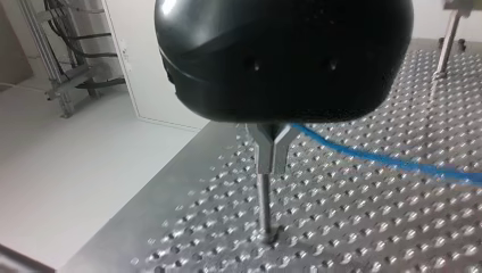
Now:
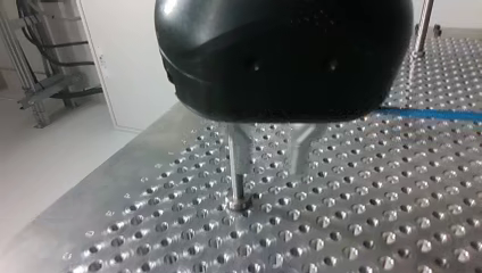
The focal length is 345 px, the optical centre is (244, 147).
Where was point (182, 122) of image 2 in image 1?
[211, 145]
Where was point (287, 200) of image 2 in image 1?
[311, 234]
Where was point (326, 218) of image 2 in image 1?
[348, 255]
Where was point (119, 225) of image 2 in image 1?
[160, 254]
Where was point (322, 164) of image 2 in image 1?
[343, 197]
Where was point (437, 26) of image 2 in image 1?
[461, 41]
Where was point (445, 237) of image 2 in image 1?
out of view
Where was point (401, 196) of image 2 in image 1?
[417, 234]
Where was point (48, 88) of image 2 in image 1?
[73, 78]
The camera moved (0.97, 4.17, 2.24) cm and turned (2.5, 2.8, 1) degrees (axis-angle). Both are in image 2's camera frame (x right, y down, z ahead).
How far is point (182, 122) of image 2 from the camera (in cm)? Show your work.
Match in image 1: (211, 145)
Lens distortion: small
Without the rotation = (211, 145) rotated by (-2.5, -2.8, -1) degrees = (194, 161)
Disparity in y = 161 - 122 = 39 px
Pixels from centre = 161 - 147 = 14 px
Depth = (focal length * move down - pixels from centre * move ahead) / disparity = (345 * 4.17 - 14 * 2.24) / 39 = (1438.65 - 31.36) / 39 = 1407.29 / 39 = 36.1 cm
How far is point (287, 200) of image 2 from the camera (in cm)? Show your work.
Match in image 1: (311, 234)
Lens distortion: small
Without the rotation = (311, 234) rotated by (-2.5, -2.8, -1) degrees = (296, 248)
Disparity in y = 248 - 200 = 48 px
Pixels from centre = 248 - 147 = 101 px
Depth = (focal length * move down - pixels from centre * move ahead) / disparity = (345 * 4.17 - 101 * 2.24) / 48 = (1438.65 - 226.24) / 48 = 1212.41 / 48 = 25.3 cm
